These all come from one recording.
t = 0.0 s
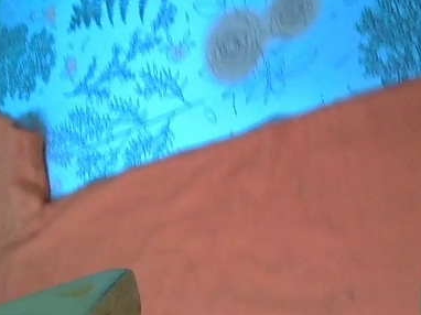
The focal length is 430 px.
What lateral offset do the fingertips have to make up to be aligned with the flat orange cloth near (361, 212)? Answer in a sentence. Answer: The lateral move that lines the hand up with the flat orange cloth near (361, 212) is 1.6 inches right.
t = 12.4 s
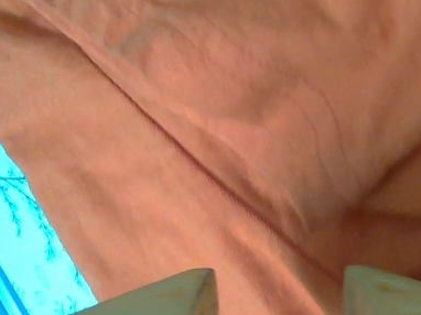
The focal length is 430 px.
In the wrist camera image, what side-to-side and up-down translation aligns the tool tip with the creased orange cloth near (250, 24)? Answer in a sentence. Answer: Relative to where the gripper currently aims, the creased orange cloth near (250, 24) lies 0.3 inches left and 1.8 inches up.
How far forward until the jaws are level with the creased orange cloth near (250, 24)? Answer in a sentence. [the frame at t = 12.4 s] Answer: Projected onto the approach axis, the distance from the fingertips to the creased orange cloth near (250, 24) comes to 2.1 inches.
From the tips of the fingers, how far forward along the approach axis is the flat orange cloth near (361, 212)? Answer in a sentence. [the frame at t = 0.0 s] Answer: Measured along the approach axis, the fingertips are short of the flat orange cloth near (361, 212) by 3.9 inches.
